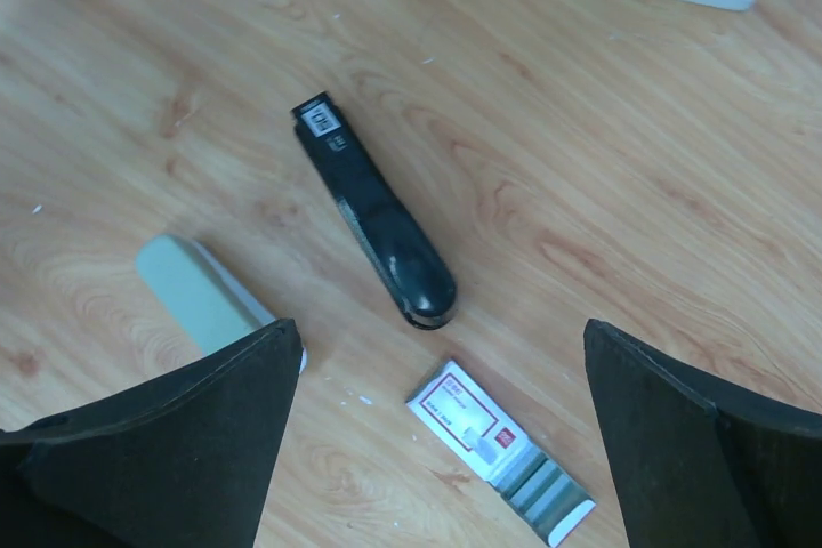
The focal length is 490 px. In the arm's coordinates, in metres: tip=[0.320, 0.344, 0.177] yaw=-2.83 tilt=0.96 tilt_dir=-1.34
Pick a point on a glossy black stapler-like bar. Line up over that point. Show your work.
Glossy black stapler-like bar: at (410, 267)
Spot straight below the gripper: (411, 320)
Offset right in the picture: about -0.002 m
Offset up in the picture: about 0.027 m
Picture right, in the arm's axes = (cos(yaw), sin(yaw)) = (cos(-2.83), sin(-2.83)) = (-0.952, -0.307)
Picture up, in the arm's axes = (-sin(yaw), cos(yaw)) = (0.307, -0.952)
Move = offset right * picture right + offset up * picture up = -0.002 * (-0.952, -0.307) + 0.027 * (0.307, -0.952) = (0.010, -0.025) m
Goal = tip + move = (0.320, 0.344) + (0.010, -0.025) = (0.330, 0.319) m
Distance to move = sqrt(0.010^2 + (-0.025)^2) = 0.027 m
Lined up before moving (within 0.02 m)? 0.027 >= 0.02, so no
